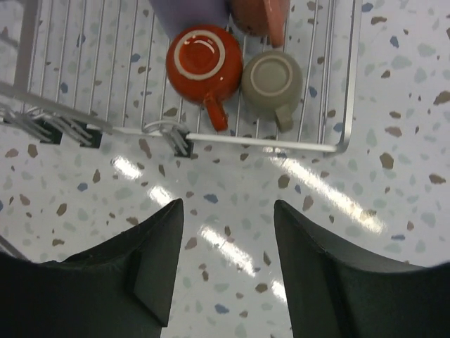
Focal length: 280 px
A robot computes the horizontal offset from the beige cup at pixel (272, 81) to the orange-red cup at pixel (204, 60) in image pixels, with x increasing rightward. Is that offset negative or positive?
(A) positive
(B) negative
(B) negative

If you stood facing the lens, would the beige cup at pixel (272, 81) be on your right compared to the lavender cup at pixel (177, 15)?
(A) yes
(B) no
(B) no

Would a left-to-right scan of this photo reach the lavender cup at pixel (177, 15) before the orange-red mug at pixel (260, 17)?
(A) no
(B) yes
(B) yes

